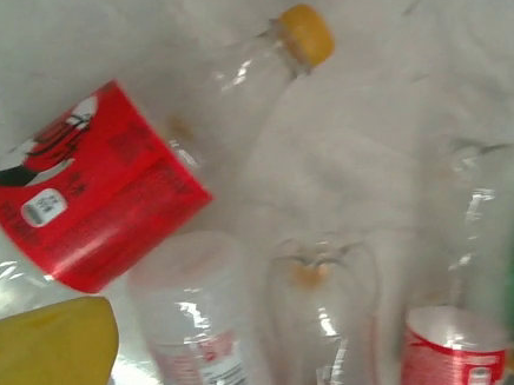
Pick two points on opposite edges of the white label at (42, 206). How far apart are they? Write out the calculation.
Physical size ≈ 1.1 cm
Edge pixels: (35, 196), (52, 219)
Size in the image = √((52 − 35)² + (219 − 196)²) = 29 px
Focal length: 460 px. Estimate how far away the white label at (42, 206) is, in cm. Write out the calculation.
Depth = focal length × physical size ÷ size in the image = 460 × 1.1 ÷ 29 = 17.4 cm
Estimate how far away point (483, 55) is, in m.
0.303
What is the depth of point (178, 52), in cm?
24.2
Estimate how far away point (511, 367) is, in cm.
30.8
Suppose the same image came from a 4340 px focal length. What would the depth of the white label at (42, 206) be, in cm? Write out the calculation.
Depth = focal length × physical size ÷ size in the image = 4340 × 1.1 ÷ 29 = 164.6 cm
